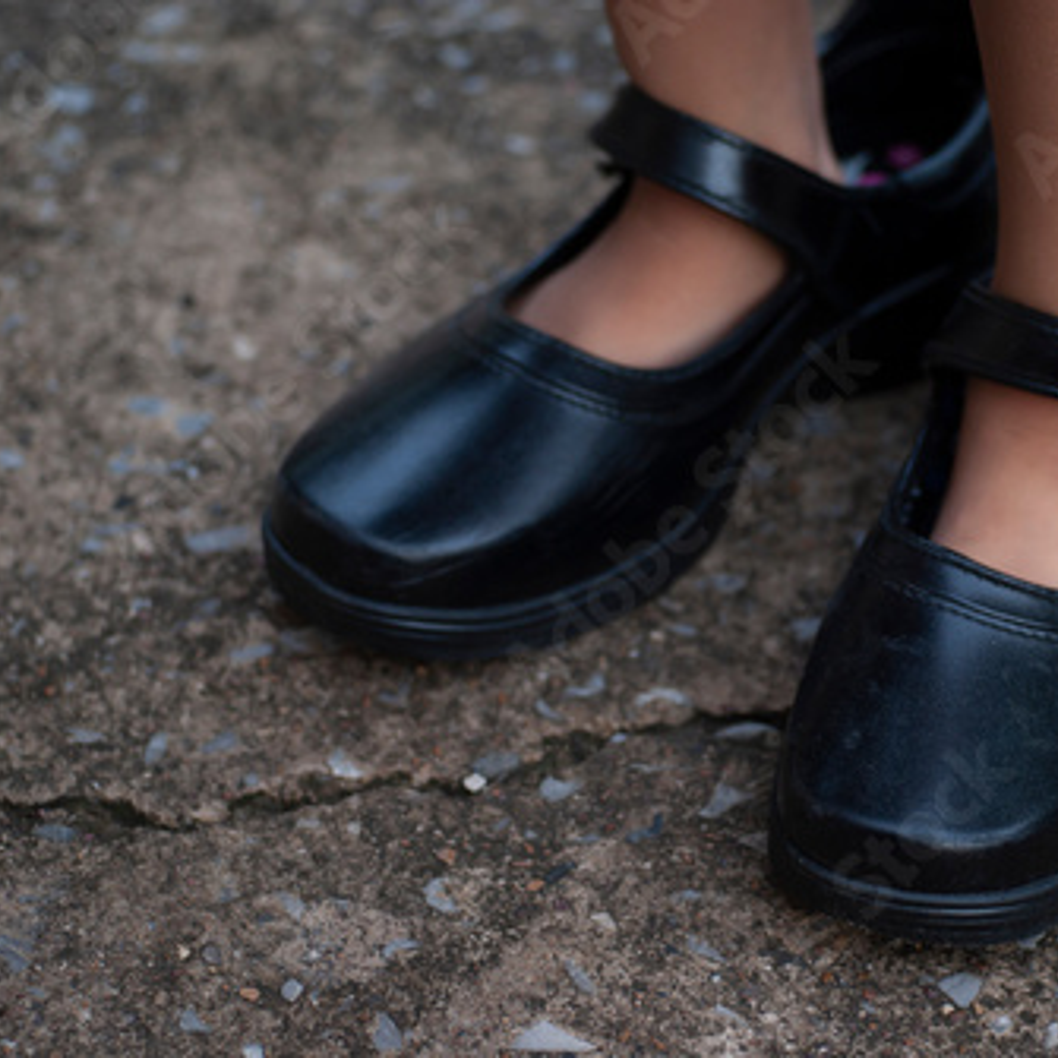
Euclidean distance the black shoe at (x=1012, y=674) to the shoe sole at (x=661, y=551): 8.7 cm
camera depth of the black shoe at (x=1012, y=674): 34.4 cm
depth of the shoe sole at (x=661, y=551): 40.6 cm
